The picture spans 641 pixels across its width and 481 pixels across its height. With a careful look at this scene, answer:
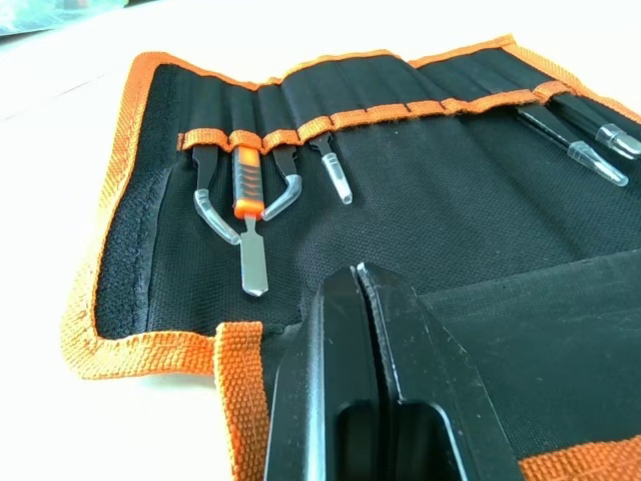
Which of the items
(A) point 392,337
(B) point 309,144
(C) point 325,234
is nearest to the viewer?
(A) point 392,337

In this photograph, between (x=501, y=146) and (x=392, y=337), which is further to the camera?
(x=501, y=146)

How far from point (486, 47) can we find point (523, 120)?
0.075m

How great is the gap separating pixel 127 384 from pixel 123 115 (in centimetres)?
11.3

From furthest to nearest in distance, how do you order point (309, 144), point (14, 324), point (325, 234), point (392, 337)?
point (309, 144) > point (325, 234) > point (14, 324) > point (392, 337)

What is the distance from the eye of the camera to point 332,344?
67mm

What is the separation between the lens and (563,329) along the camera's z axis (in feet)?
0.311

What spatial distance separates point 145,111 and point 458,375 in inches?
6.04

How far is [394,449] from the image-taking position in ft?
0.194

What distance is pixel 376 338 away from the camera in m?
0.068

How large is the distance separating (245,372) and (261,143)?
9.7cm

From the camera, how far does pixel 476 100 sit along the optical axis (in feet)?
0.549

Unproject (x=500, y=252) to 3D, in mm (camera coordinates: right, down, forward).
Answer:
(53, 4, 114)

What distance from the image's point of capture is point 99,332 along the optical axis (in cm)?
9.6

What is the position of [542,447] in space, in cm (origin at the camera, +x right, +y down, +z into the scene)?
(4.3, 4.0, 7.5)

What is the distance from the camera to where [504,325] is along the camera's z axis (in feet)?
0.316

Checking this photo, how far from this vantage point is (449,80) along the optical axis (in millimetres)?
184

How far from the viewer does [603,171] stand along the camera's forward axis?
13.3 centimetres

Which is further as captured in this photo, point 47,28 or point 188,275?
point 47,28

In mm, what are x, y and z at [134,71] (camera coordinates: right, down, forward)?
(-84, -76, 177)

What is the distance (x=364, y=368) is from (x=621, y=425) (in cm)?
5.9

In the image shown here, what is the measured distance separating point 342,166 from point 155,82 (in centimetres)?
9.7

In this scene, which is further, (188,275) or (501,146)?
(501,146)
